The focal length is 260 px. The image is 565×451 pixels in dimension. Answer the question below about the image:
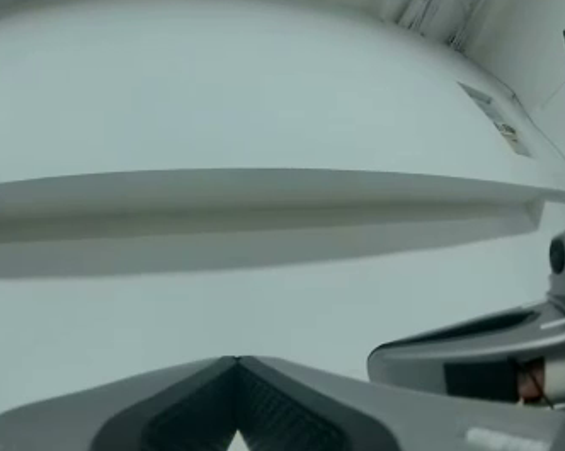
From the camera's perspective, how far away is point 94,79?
50.1 cm

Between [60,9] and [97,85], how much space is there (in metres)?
0.927

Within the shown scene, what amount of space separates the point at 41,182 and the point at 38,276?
20.8cm

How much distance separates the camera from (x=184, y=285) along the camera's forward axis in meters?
0.486

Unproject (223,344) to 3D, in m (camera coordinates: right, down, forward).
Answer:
(-0.106, 0.230, 0.457)

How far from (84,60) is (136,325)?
0.765 meters

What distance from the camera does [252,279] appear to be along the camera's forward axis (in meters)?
0.537

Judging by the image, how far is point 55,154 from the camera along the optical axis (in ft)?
1.200

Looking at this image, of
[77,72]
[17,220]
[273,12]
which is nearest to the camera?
[17,220]

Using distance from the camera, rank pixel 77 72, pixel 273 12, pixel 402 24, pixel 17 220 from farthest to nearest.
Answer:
pixel 402 24, pixel 273 12, pixel 77 72, pixel 17 220

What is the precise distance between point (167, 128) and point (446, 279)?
0.831m

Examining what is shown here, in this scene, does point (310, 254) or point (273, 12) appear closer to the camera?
point (310, 254)

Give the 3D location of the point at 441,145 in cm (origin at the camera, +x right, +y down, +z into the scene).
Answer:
(50.8, -24.5, 76.1)

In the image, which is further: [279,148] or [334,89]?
[334,89]

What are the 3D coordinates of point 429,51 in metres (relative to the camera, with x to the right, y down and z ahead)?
(1.021, -1.119, 1.458)

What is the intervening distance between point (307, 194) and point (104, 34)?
0.890 metres

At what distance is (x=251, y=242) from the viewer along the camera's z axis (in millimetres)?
577

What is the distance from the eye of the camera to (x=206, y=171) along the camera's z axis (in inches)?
17.89

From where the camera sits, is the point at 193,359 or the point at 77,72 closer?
the point at 193,359

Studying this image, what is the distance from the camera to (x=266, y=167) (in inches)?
19.21

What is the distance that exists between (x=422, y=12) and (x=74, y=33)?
2.327 m

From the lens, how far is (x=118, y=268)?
0.454 m

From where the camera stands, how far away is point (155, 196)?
0.477 metres
